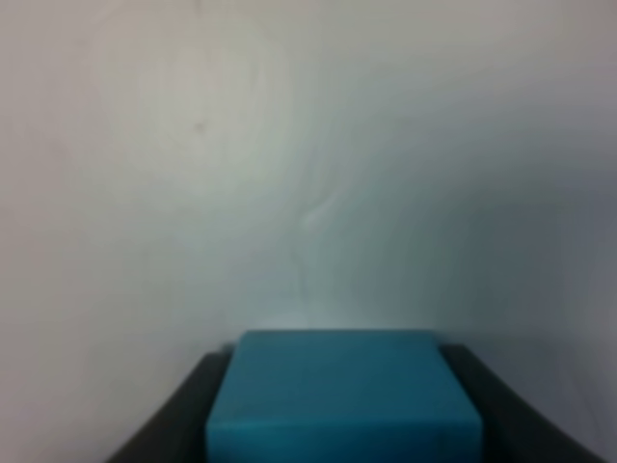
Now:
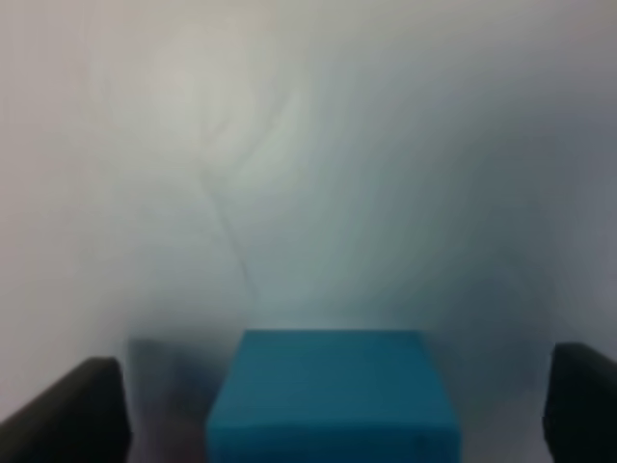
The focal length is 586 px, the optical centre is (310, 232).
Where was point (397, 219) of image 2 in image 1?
[477, 315]
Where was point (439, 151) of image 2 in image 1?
[532, 256]
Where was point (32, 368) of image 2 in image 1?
[72, 399]
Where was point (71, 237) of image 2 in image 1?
[144, 273]
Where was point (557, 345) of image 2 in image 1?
on the gripper
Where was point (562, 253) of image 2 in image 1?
out of view
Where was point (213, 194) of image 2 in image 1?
[297, 255]
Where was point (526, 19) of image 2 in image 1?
out of view
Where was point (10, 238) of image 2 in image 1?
[81, 262]
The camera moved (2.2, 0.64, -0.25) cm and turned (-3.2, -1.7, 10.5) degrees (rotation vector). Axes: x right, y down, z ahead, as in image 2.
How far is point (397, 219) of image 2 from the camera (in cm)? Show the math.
Same point in image 1: (477, 315)
Lens distortion: small
With the camera's turn undone = (477, 315) rotated by (3.2, 1.7, -10.5) degrees = (504, 249)
Shift in x = 504 - 397 = 107 px
Pixels from centre = 504 - 310 = 194 px
Depth = (focal length · move right - pixels from centre · move ahead) / shift = (586 · 2.2 - 194 · (-0.25)) / 107 = (1289.2 - (-48.5)) / 107 = 1337.7 / 107 = 12.5 cm
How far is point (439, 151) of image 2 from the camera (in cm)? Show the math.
Same point in image 1: (532, 256)
Lens distortion: small
With the camera's turn undone = (532, 256) rotated by (3.2, 1.7, -10.5) degrees = (550, 181)
Shift in x = 550 - 439 = 111 px
Pixels from centre = 550 - 310 = 240 px
Depth = (focal length · move right - pixels from centre · move ahead) / shift = (586 · 2.2 - 240 · (-0.25)) / 111 = (1289.2 - (-60)) / 111 = 1349.2 / 111 = 12.2 cm
